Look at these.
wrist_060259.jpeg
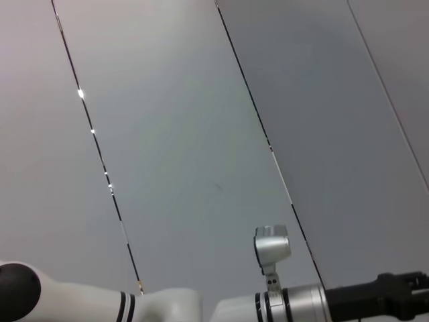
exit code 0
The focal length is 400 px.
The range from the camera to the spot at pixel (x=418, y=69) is 59.3 centimeters.
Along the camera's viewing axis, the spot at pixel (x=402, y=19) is 60.4 centimeters out.
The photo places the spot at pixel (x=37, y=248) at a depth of 83.4 centimeters.
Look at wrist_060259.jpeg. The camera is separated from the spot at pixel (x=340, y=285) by 92.9 centimeters.
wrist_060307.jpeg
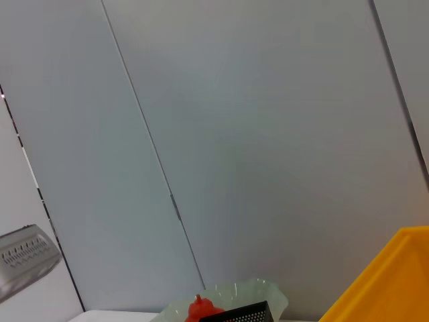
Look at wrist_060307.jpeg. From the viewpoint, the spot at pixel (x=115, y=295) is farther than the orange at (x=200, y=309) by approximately 34.3 centimeters.
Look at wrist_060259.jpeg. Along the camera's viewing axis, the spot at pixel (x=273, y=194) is 101.3 centimeters out.
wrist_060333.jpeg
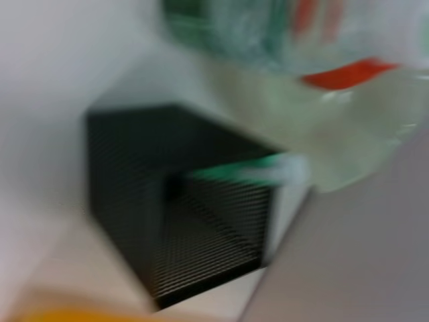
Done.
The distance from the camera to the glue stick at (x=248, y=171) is 20.8 centimeters.
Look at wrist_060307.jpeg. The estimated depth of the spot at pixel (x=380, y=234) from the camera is 47.0 centimeters.
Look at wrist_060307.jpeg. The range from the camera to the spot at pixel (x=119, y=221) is 79.8 centimeters.
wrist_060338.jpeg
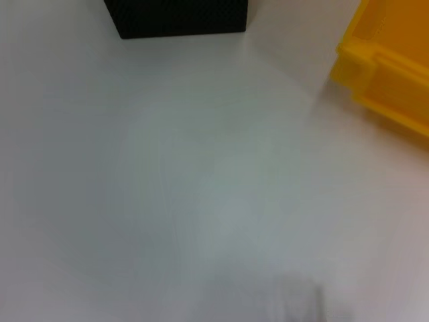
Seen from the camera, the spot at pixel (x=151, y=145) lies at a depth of 21.3 centimeters.
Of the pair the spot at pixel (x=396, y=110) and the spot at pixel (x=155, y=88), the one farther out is the spot at pixel (x=155, y=88).
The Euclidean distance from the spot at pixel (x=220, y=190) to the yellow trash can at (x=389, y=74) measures 9.4 centimeters.
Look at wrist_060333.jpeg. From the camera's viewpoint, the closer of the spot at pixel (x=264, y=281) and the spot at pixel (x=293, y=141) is the spot at pixel (x=293, y=141).
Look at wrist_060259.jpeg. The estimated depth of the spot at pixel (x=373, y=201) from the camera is 75.7 centimeters.
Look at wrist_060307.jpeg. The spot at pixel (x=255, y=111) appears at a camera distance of 53.8 centimeters.
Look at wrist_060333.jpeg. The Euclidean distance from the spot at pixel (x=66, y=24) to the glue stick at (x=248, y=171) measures 13.1 centimeters.
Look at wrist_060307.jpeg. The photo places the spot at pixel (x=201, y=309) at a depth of 52.6 centimeters.
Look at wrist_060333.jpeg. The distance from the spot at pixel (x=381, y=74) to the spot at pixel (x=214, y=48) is 22.1 centimeters.
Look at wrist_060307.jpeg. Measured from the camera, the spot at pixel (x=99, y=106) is 74.7 centimeters away.
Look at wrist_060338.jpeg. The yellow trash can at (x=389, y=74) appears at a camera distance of 16.2 centimeters.
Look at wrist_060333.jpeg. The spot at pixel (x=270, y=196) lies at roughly 22.2 centimeters from the camera.
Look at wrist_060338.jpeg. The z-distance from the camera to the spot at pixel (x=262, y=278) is 19.6 centimeters.
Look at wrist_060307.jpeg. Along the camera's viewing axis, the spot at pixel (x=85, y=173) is 82.7 centimeters out.
